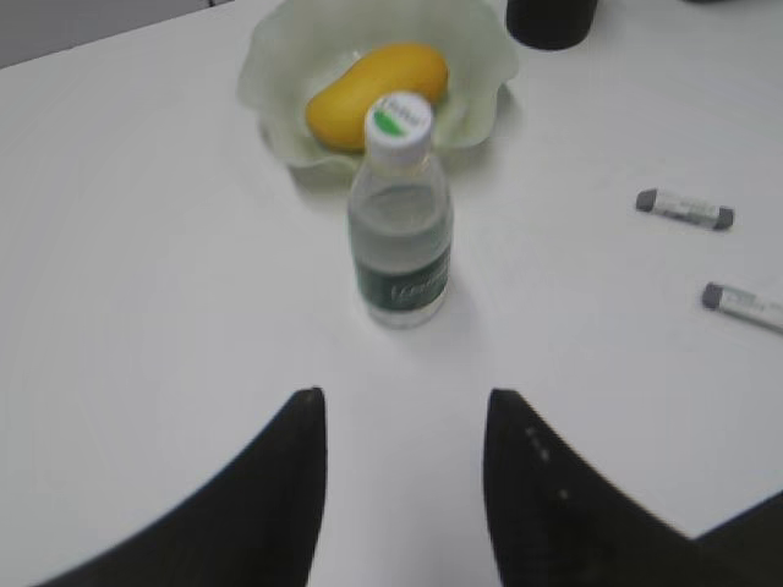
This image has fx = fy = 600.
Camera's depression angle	62°
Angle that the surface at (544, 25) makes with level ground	90°
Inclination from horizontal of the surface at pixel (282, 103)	52°
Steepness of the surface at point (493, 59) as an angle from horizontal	47°
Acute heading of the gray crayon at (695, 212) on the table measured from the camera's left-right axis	20°
